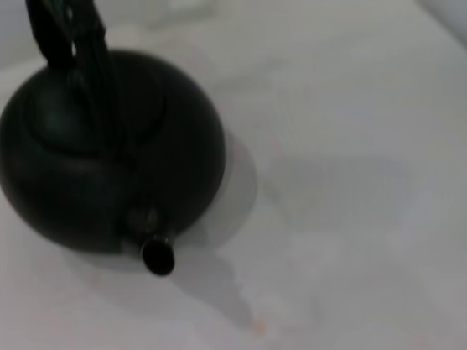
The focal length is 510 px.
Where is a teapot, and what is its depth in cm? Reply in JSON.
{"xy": [111, 138], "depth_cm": 24.5}
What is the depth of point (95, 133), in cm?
25.5
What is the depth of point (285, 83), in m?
0.405
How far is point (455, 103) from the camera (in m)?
0.395
